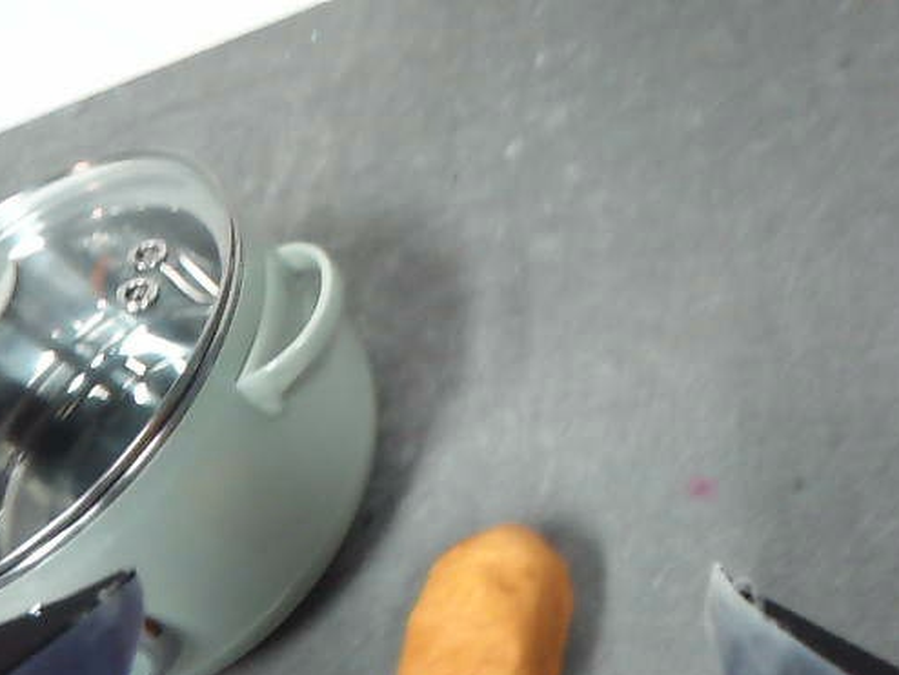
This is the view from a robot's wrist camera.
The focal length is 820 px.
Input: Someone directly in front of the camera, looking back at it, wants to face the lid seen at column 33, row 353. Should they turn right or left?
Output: Right
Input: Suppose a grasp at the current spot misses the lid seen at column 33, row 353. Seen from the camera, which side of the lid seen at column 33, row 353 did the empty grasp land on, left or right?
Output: Right
